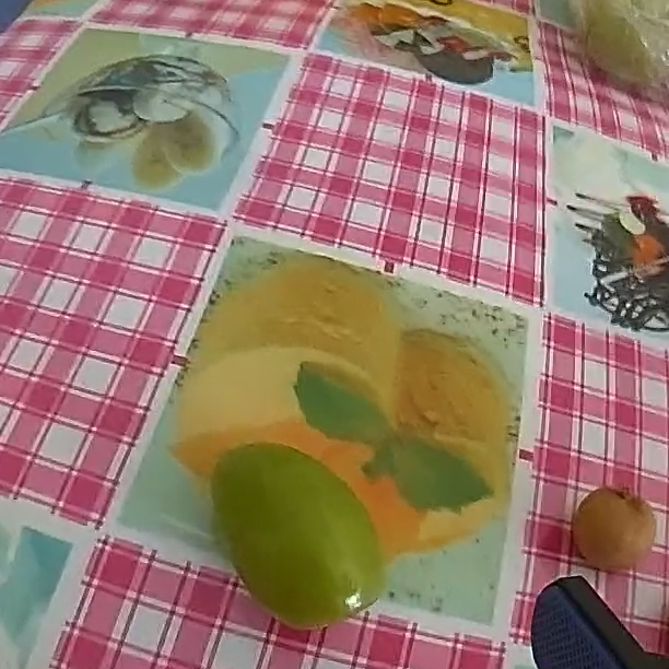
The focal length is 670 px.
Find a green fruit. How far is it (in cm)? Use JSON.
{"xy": [300, 539], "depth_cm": 16.1}
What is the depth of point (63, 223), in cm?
24.9
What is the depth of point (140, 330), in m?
0.23
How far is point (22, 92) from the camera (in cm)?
29.6
